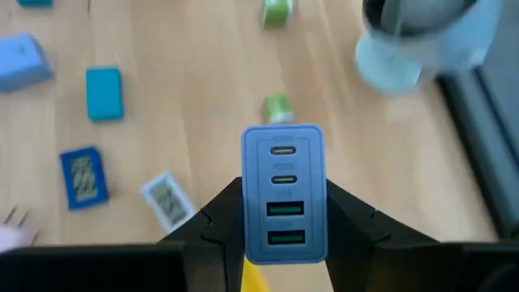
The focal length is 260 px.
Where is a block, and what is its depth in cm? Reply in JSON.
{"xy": [105, 106], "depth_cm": 29.7}
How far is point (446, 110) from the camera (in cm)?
39.3
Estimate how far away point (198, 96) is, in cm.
33.6
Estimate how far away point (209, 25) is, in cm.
36.4
